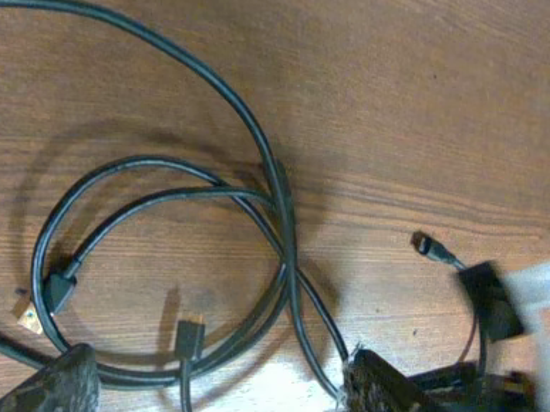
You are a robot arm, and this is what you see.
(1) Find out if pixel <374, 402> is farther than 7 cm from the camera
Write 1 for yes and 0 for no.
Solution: 1
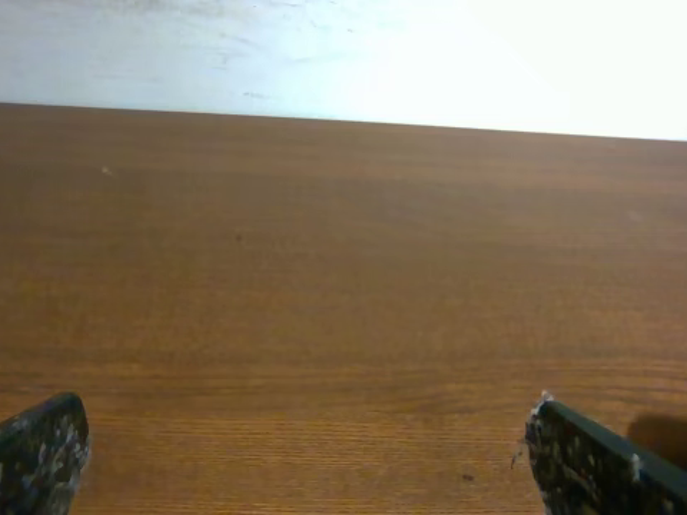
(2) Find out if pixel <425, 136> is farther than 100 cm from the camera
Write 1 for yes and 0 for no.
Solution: 0
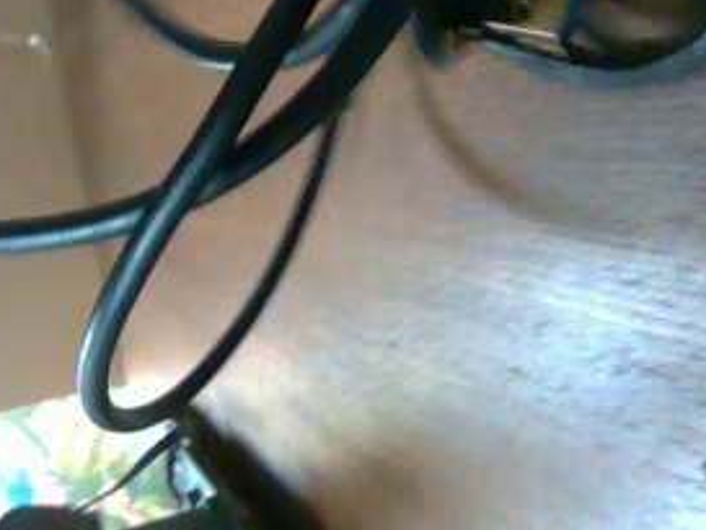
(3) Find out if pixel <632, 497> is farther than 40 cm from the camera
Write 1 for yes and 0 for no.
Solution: 0
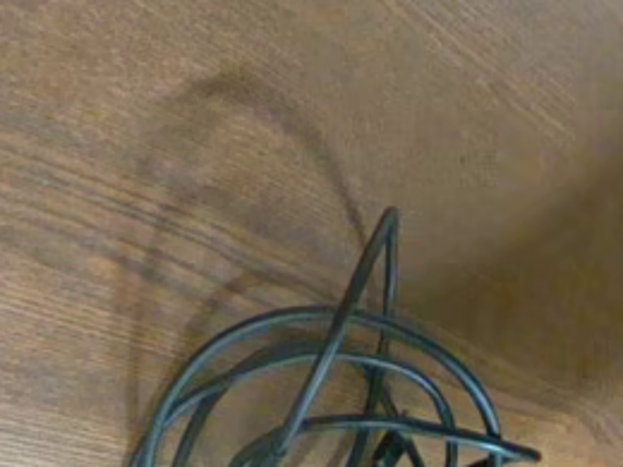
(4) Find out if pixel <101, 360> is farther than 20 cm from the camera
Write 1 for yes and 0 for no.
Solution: 1
